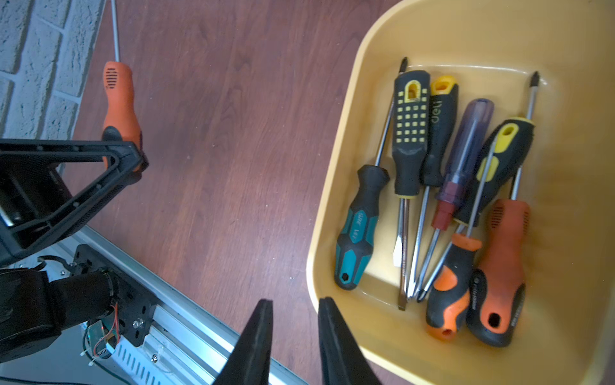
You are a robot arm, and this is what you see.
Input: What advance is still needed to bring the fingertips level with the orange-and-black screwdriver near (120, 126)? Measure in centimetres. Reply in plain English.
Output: Around 11.3 centimetres to go.
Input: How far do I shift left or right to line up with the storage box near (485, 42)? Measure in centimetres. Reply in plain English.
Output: That's 14.7 centimetres right.
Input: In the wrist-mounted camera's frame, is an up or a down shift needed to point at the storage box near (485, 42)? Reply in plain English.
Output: It has to go up to point at the storage box near (485, 42).
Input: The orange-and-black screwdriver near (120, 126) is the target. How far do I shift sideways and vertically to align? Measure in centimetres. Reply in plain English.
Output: 14.5 centimetres left and 5.3 centimetres up, then it's aligned.
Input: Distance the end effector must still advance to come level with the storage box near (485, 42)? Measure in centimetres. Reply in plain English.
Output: Something like 13.9 centimetres.
